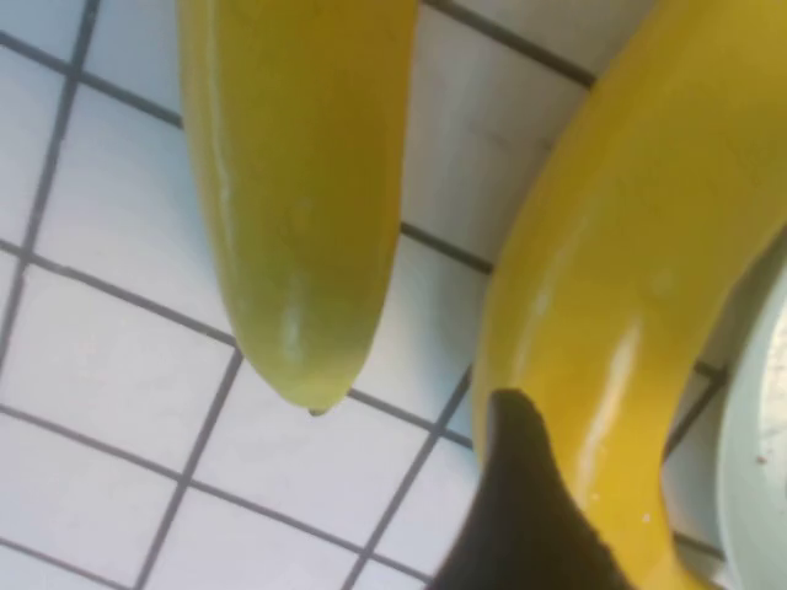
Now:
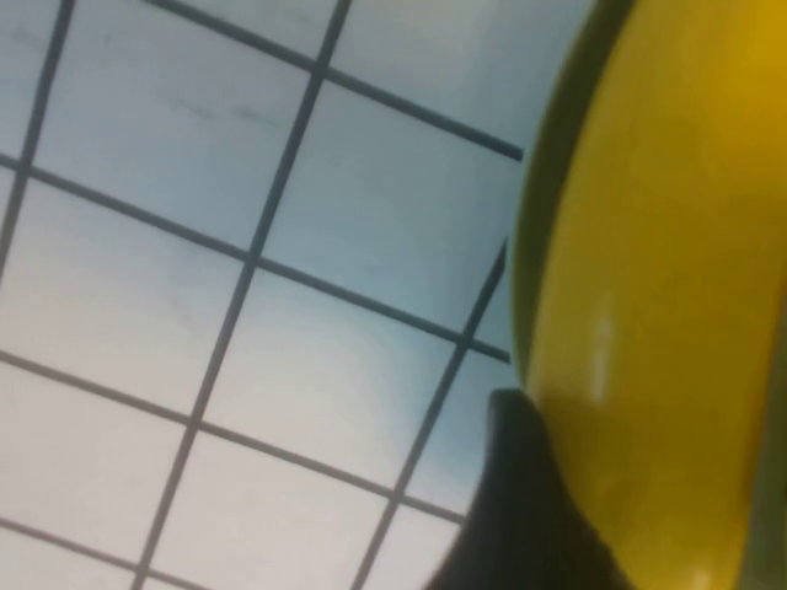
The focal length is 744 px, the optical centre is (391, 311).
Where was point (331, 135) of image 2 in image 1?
hidden
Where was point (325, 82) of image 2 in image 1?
hidden
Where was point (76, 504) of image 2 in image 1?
[311, 486]
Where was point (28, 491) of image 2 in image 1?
[268, 471]
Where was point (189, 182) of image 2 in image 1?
[467, 197]
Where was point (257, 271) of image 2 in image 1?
hidden
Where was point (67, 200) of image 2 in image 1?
hidden
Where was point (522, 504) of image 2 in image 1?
on the gripper
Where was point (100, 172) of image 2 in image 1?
hidden
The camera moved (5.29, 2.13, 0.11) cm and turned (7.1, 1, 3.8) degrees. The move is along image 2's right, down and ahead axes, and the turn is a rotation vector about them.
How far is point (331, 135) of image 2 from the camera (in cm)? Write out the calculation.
In image 1: hidden, so can't triangulate
Estimated depth ≈ 15.0 cm
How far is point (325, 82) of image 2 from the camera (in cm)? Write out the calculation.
In image 1: hidden, so can't triangulate
Estimated depth ≈ 14.8 cm
